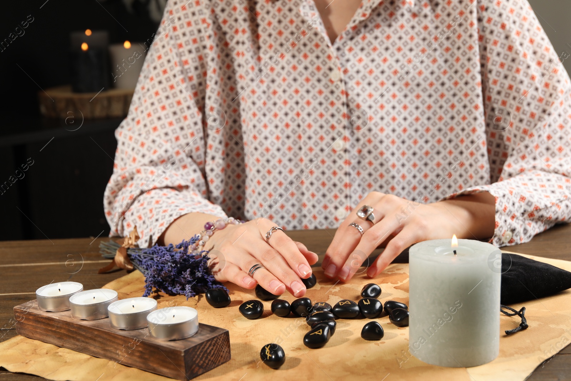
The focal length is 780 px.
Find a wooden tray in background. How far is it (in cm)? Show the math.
Position in the image: (84, 103)
Edge pixels: (40, 103), (130, 103)
Size in pixels = 130 − 40 = 90 px
Physical size ≈ 19.2 cm
Distance = focal length × physical size / size in pixels = 780 × 19.2 / 90 = 166.4 cm
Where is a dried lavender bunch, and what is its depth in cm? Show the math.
Position in the image: (172, 269)
Edge pixels: (101, 250), (227, 289)
Size in pixels = √((227 − 101)² + (289 − 250)²) = 132 px
Physical size ≈ 12.3 cm
Distance = focal length × physical size / size in pixels = 780 × 12.3 / 132 = 72.7 cm
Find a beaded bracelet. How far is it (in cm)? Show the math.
Position in the image: (210, 232)
Edge pixels: (189, 249), (233, 217)
Size in pixels = √((233 − 189)² + (249 − 217)²) = 54 px
Physical size ≈ 5.8 cm
Distance = focal length × physical size / size in pixels = 780 × 5.8 / 54 = 83.8 cm
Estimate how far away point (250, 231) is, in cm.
78.9
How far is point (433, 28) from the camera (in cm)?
103.1
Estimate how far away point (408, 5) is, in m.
1.02
